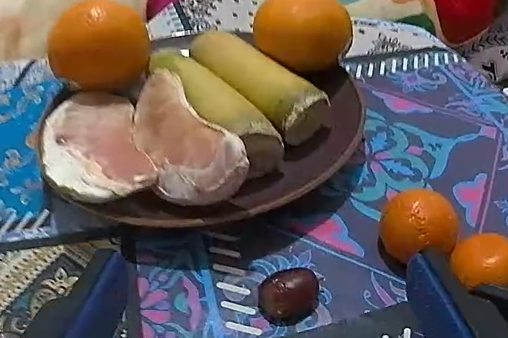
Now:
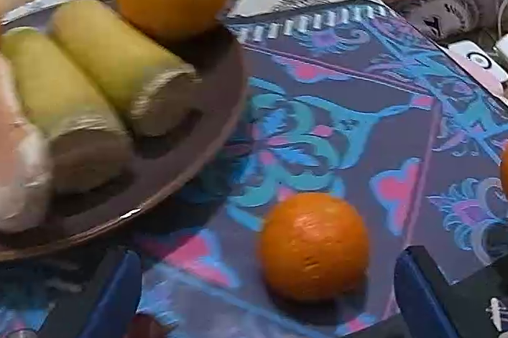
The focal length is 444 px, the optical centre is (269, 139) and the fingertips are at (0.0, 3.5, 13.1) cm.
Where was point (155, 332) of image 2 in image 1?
[312, 283]
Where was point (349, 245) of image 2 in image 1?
[447, 224]
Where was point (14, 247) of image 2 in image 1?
[198, 217]
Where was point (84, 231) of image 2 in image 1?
[257, 206]
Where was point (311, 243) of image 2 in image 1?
[423, 219]
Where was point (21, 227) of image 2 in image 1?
[214, 199]
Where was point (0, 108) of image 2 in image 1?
[178, 111]
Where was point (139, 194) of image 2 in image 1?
[289, 185]
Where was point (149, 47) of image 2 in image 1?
[290, 76]
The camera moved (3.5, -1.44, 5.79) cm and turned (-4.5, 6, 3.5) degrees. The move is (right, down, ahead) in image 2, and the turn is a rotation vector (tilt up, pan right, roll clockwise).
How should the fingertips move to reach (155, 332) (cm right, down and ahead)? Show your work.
Same point in image 1: (312, 283)
Lens distortion: too large to triangulate
Depth by eye ≈ 12.0 cm
Right of the camera ≈ -3.4 cm
Down from the camera ≈ 5.8 cm
Offset = (right, down, depth) - fingertips = (-3.4, 5.8, 12.0) - (0.0, 3.5, 13.1) = (-3.4, 2.3, -1.1) cm
Between the fingers? no
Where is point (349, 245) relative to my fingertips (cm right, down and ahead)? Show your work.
Same point in image 1: (447, 224)
Lens distortion: large, but it has little effect on this depth
Without the rotation = (447, 224) rotated by (4.5, -6, -3.5) degrees = (397, 177)
Shift in y = 177 - 245 = -68 px
Pixels from centre = 177 - 139 = 38 px
Depth = (focal length · move down - pixels from centre · move ahead) / shift = (444 · (-1.44) - 38 · 5.79) / (-68) = (-639.36 - 220.02) / (-68) = -859.38 / (-68) = 12.6 cm
Right of the camera ≈ 2.4 cm
Down from the camera ≈ 3.1 cm
Offset = (right, down, depth) - fingertips = (2.4, 3.1, 12.6) - (0.0, 3.5, 13.1) = (2.4, -0.4, -0.5) cm
Between the fingers? maybe
